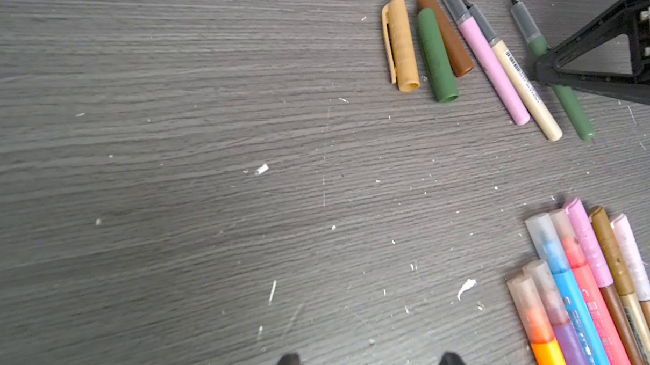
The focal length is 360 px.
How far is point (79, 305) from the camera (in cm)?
14.9
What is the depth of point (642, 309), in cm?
25.6
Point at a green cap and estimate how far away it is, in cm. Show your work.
Position in the image: (442, 76)
Endpoints: (424, 8), (447, 102)
Size in the image = sqrt((447 - 424)**2 + (102 - 8)**2) = 97 px
Real size ~ 6.0 cm
Depth = focal length * real size / size in the image = 360 * 6.0 / 97 = 22.3 cm
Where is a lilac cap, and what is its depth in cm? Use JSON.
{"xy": [575, 208], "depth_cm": 25.0}
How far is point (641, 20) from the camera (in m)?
0.227
